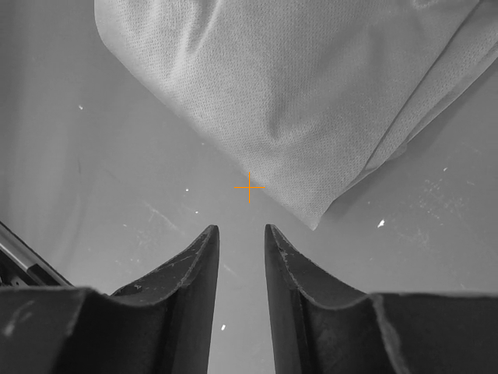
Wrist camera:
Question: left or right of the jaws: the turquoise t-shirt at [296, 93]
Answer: The lateral correction needed for the turquoise t-shirt at [296, 93] is to the right.

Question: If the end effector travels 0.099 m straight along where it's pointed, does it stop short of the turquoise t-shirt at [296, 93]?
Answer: nope

